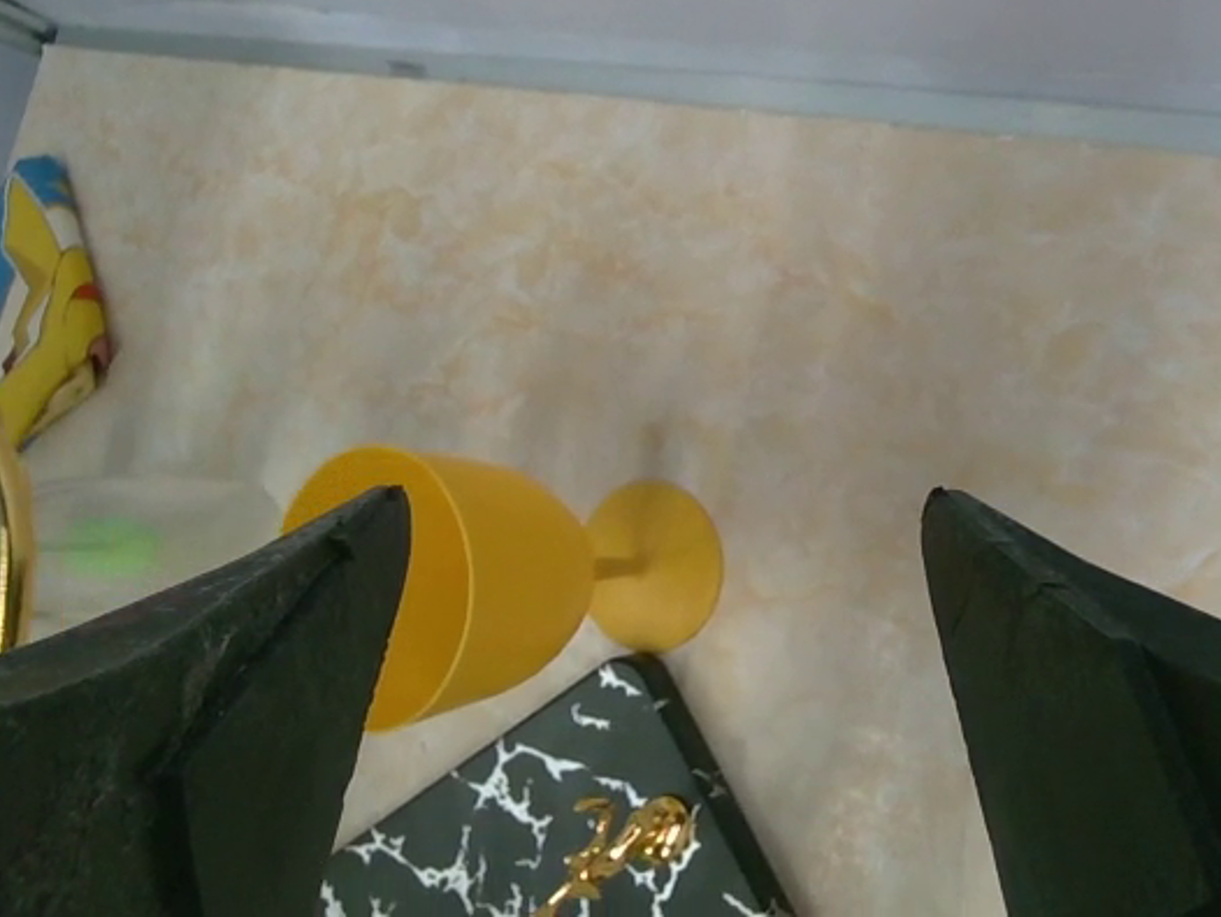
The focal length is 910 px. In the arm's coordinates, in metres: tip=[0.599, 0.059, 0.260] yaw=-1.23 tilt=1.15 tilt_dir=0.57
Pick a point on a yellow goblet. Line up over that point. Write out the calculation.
Yellow goblet: pixel (483, 581)
Where the gripper would land: (942, 540)
Error right in the image ≈ -0.095 m
Error up in the image ≈ -0.015 m
Image right, in the arm's axes = (cos(yaw), sin(yaw)) = (cos(-1.23), sin(-1.23)) = (0.334, -0.942)
Image up, in the arm's axes = (-sin(yaw), cos(yaw)) = (0.942, 0.334)
Move = error right × image right + error up × image up = -0.095 × (0.334, -0.942) + (-0.015) × (0.942, 0.334) = (-0.046, 0.084) m
New position = tip + move = (0.599, 0.059) + (-0.046, 0.084) = (0.553, 0.143) m
Distance to move = √((-0.046)² + 0.084²) = 0.096 m
Already lined up (within 0.02 m)? 0.096 ≥ 0.02, so no
